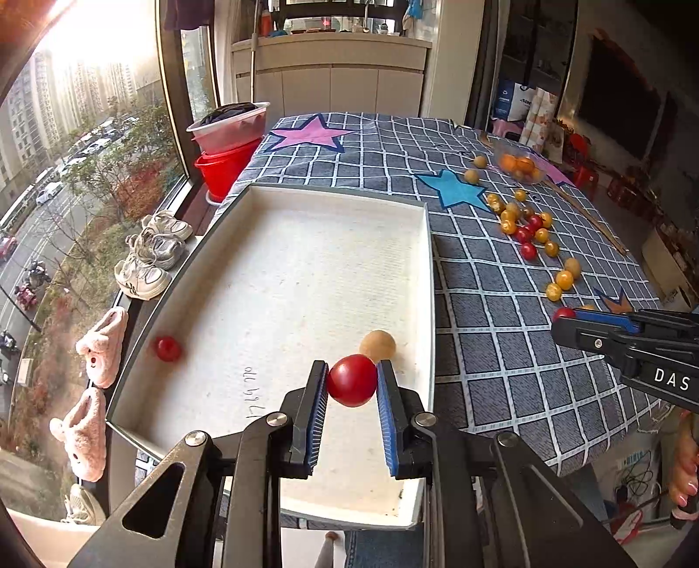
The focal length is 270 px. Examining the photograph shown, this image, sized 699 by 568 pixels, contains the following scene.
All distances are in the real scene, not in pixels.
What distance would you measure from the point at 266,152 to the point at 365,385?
47.1 centimetres

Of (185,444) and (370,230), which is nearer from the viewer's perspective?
(185,444)

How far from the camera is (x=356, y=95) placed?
1.322 metres

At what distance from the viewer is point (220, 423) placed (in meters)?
0.157

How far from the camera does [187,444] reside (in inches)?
2.39

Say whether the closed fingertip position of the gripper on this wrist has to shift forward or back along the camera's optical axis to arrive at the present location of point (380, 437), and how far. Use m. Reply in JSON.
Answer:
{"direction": "forward", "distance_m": 0.030}

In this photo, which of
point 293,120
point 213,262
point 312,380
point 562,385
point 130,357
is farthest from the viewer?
point 293,120

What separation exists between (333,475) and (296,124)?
656mm

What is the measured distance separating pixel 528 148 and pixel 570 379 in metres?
0.734

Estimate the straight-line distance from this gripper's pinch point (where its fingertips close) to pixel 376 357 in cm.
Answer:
5.2

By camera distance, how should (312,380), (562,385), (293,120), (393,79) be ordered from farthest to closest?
(393,79) → (293,120) → (562,385) → (312,380)

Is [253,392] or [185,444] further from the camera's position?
[253,392]

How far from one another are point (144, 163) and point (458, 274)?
1.592 metres

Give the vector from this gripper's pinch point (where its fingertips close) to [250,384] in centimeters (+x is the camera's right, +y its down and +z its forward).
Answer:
(-7.3, 2.7, 4.7)

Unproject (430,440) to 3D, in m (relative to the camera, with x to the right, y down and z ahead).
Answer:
(0.024, 0.043, 0.072)

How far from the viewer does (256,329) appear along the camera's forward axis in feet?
0.675

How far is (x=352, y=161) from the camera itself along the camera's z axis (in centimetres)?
39.6

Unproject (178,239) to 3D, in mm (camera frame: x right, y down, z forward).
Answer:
(-560, -191, 726)

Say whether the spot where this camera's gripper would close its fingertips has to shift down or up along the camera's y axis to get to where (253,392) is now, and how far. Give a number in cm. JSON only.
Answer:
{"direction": "down", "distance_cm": 3.2}

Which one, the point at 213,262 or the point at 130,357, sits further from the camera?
the point at 213,262

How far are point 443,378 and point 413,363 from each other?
0.027m

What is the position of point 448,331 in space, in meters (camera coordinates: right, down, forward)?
(0.081, 0.028, 0.218)

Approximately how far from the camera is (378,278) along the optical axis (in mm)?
247

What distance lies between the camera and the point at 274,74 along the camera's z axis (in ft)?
3.729

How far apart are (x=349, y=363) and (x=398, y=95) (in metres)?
1.805

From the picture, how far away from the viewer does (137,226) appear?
915 millimetres

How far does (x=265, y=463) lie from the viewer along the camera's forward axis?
2.32 inches
